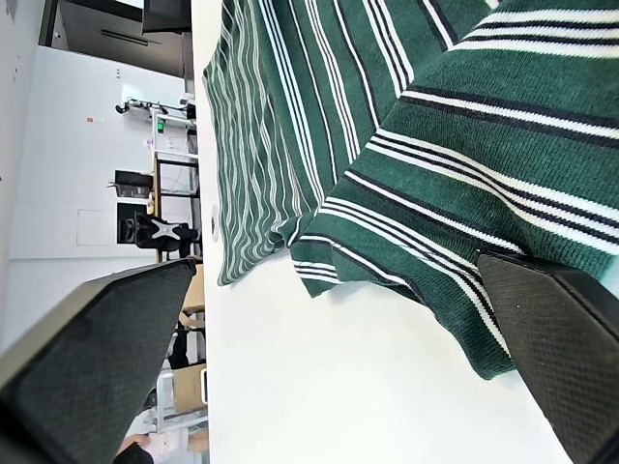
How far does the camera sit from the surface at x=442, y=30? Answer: 11.2 centimeters
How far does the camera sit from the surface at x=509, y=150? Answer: 8.6 centimeters
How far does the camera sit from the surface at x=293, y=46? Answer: 21.3 centimeters
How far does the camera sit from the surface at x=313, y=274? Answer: 17.9 centimeters
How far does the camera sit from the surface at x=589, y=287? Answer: 6.7 centimeters
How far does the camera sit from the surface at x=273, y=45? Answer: 23.8 centimeters
